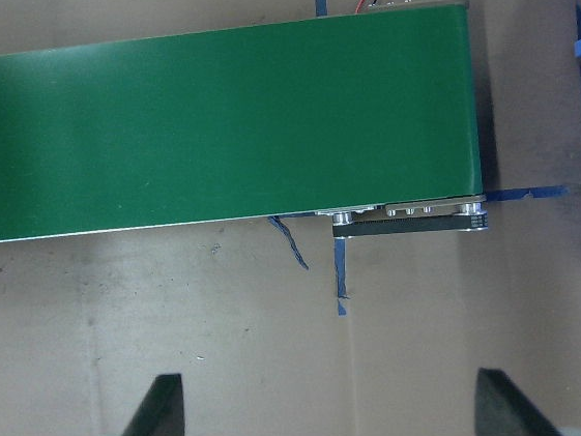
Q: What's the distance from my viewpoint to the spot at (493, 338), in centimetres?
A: ~44.9 centimetres.
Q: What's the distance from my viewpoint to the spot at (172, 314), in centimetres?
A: ~46.2 centimetres.
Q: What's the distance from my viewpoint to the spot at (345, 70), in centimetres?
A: ~37.2 centimetres.
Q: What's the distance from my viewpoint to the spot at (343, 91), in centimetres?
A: ~37.4 centimetres.
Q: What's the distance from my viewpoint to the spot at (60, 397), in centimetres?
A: ~47.3 centimetres.
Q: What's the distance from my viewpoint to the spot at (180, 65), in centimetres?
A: ~37.8 centimetres.
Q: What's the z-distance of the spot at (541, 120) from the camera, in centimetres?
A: ~43.2 centimetres.
